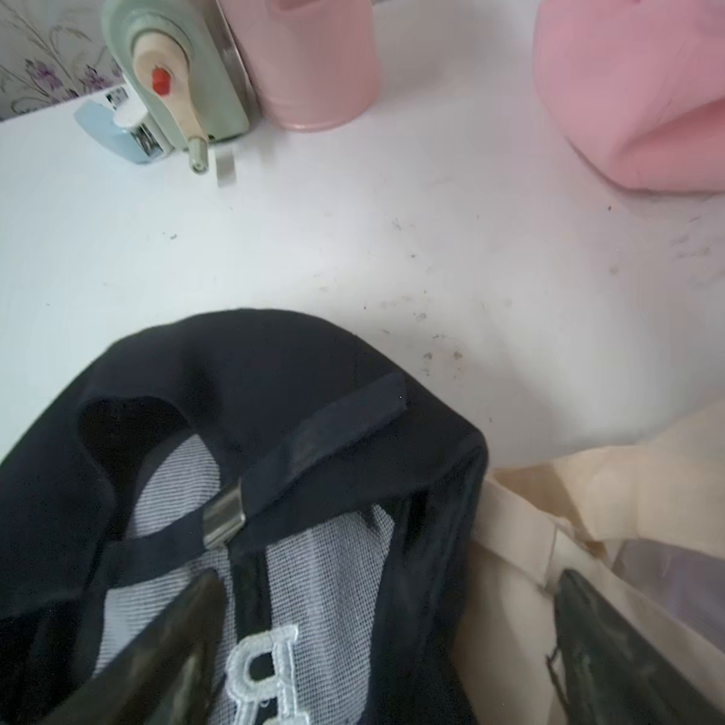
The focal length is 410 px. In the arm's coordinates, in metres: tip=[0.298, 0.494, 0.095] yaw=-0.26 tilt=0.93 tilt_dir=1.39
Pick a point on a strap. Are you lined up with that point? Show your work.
Strap: at (137, 560)
Where the gripper would land, going straight down: (402, 585)
Offset right in the picture ≈ -0.096 m
Offset up in the picture ≈ 0.007 m
Picture right, in the arm's axes = (cos(yaw), sin(yaw)) = (cos(-0.26), sin(-0.26)) = (0.966, -0.257)
Picture up, in the arm's axes = (-sin(yaw), cos(yaw)) = (0.257, 0.966)
Move = offset right × picture right + offset up × picture up = -0.096 × (0.966, -0.257) + 0.007 × (0.257, 0.966) = (-0.091, 0.031) m
Goal = tip + move = (0.298, 0.494) + (-0.091, 0.031) = (0.207, 0.525) m
Length of the move = √((-0.091)² + 0.031²) = 0.096 m
Lined up (within 0.02 m)? 0.096 ≥ 0.02, so no
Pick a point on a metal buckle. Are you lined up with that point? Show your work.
Metal buckle: at (226, 517)
Where the gripper would land, going straight down: (402, 585)
Offset right in the picture ≈ -0.056 m
Offset up in the picture ≈ 0.018 m
Picture right, in the arm's axes = (cos(yaw), sin(yaw)) = (cos(-0.26), sin(-0.26)) = (0.966, -0.257)
Picture up, in the arm's axes = (-sin(yaw), cos(yaw)) = (0.257, 0.966)
Move = offset right × picture right + offset up × picture up = -0.056 × (0.966, -0.257) + 0.018 × (0.257, 0.966) = (-0.049, 0.032) m
Goal = tip + move = (0.298, 0.494) + (-0.049, 0.032) = (0.249, 0.526) m
Length of the move = √((-0.049)² + 0.032²) = 0.059 m
Lined up (within 0.02 m)? 0.059 ≥ 0.02, so no
